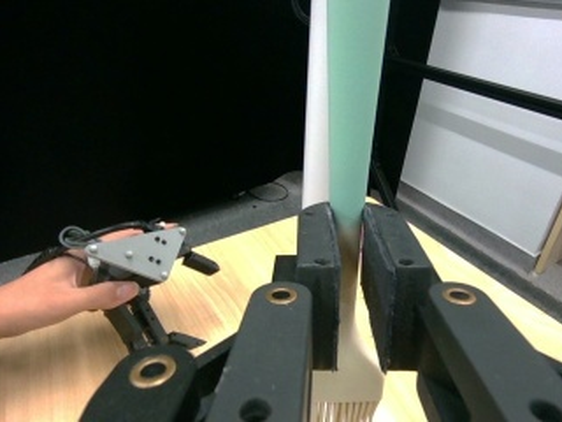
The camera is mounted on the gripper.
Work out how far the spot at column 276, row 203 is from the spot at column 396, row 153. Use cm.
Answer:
69 centimetres
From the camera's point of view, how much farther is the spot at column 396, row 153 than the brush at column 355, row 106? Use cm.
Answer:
142 centimetres
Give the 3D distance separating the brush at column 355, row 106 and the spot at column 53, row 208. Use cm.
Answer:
158 centimetres
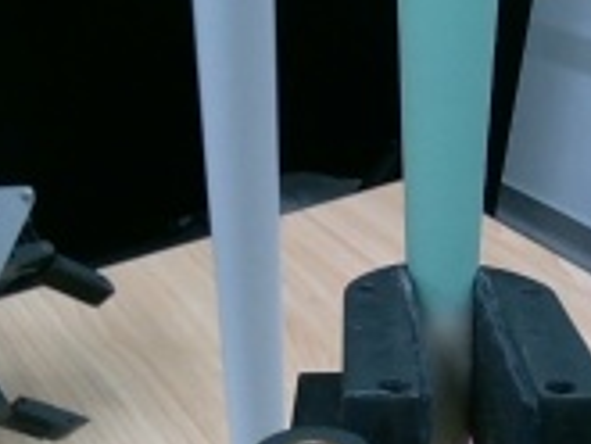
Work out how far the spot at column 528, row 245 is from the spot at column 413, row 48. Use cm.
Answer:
59 centimetres
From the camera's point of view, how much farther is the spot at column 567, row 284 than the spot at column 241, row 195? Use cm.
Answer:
39 centimetres
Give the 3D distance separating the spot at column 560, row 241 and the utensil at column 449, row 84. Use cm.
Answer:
188 centimetres
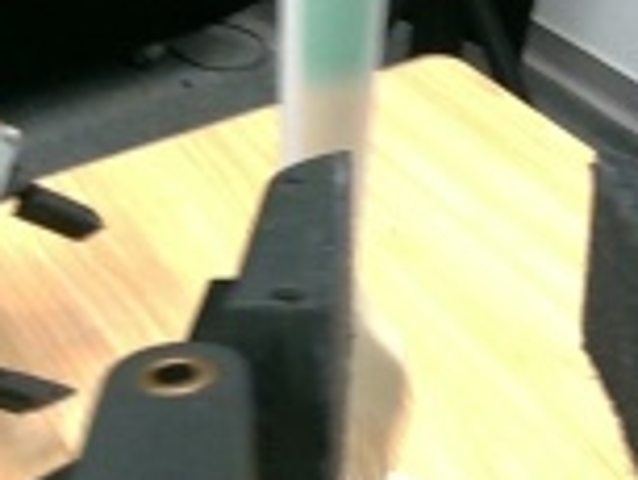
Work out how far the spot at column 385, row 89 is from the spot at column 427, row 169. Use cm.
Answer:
10 centimetres
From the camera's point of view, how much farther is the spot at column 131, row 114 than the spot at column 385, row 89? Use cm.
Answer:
111 centimetres
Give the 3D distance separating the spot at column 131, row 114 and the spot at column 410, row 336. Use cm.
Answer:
140 centimetres
